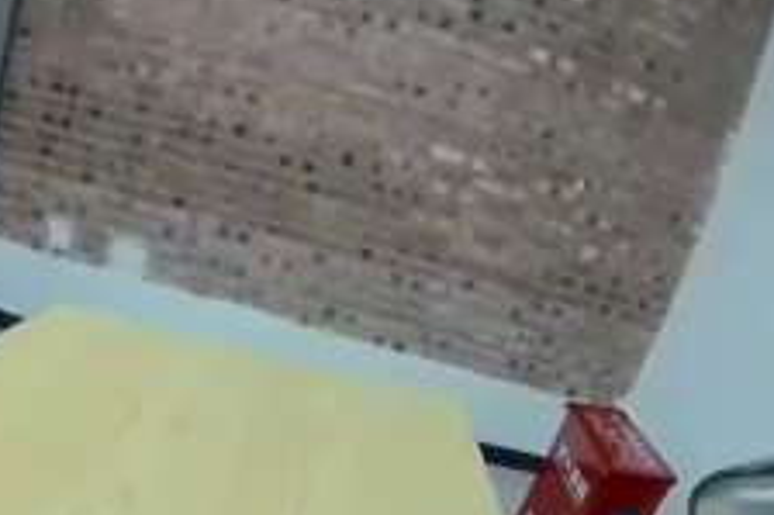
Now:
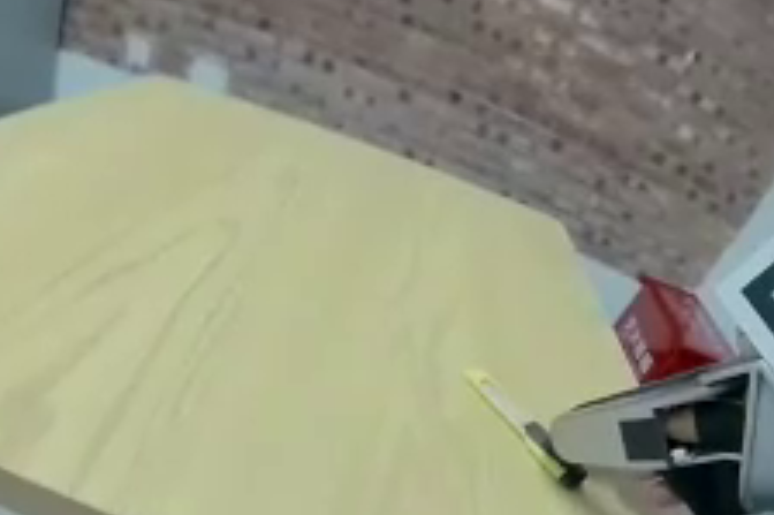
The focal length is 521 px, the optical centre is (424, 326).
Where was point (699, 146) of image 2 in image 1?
[604, 263]
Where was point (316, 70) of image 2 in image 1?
[232, 242]
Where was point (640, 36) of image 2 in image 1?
[531, 173]
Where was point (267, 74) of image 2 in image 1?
[185, 249]
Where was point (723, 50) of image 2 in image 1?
[610, 172]
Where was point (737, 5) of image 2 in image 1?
[616, 128]
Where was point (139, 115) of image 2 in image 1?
[51, 356]
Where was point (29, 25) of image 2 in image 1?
out of view
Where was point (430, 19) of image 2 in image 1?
[333, 184]
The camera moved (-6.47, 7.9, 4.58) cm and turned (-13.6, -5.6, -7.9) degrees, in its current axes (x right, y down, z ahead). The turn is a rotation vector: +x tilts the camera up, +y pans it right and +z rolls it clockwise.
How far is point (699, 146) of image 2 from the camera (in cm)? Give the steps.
In image 1: (604, 263)
Lens distortion: too large to triangulate
Depth ≈ 160.9 cm
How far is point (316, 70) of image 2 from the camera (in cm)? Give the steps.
In image 1: (232, 242)
Lens distortion: too large to triangulate
Depth ≈ 159.1 cm
